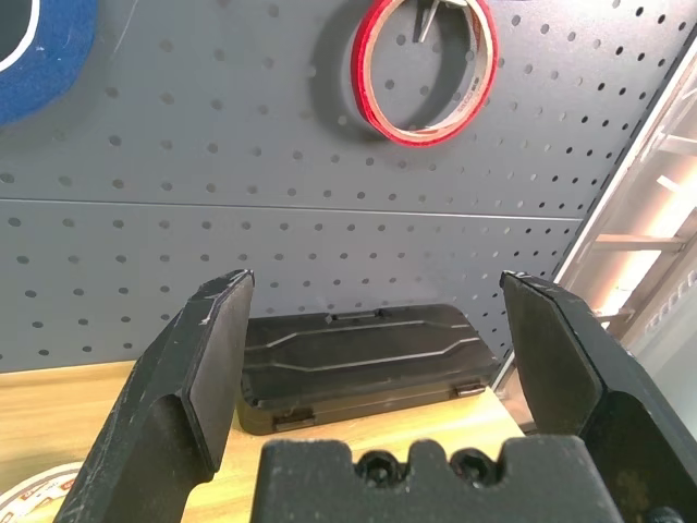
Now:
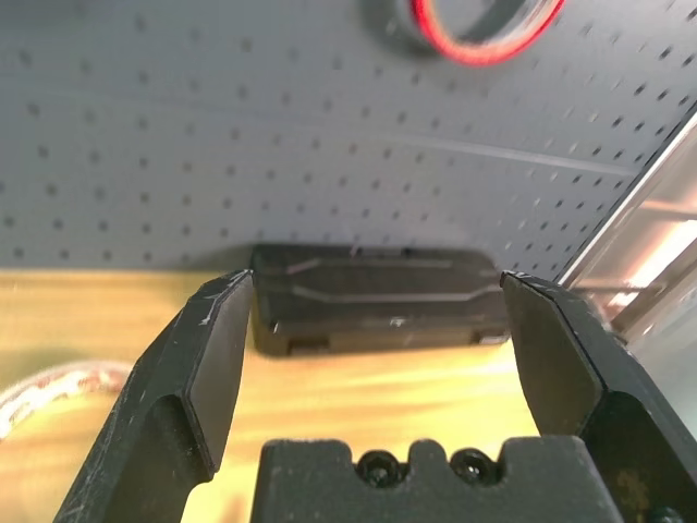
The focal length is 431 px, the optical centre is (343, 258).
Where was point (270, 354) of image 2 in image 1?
[255, 432]
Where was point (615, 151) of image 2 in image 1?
[559, 203]
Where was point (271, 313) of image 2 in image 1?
[254, 390]
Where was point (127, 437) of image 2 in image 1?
on the gripper
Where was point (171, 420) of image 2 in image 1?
on the gripper
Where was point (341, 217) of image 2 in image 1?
[314, 288]
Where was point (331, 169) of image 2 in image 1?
[300, 246]
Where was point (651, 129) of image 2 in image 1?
[586, 181]
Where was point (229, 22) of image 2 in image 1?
[195, 131]
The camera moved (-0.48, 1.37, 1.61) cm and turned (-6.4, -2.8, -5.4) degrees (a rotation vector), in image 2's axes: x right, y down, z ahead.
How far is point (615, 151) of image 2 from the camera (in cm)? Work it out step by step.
Same point in image 1: (559, 203)
Lens distortion: small
With the camera's turn undone = (559, 203) rotated by (6.4, 2.8, 5.4) degrees = (597, 174)
Shift in y = 174 - 151 = 23 px
Pixels from centre = 174 - 258 = -84 px
Depth = (focal length × move down - pixels from centre × move ahead) / shift = (431 × 1.37 - (-84) × 1.61) / 23 = (590.47 - (-135.24)) / 23 = 725.71 / 23 = 31.6 cm
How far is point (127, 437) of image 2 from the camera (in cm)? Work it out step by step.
Same point in image 1: it moves with the camera, so can't triangulate
Estimated depth ≈ 6.4 cm
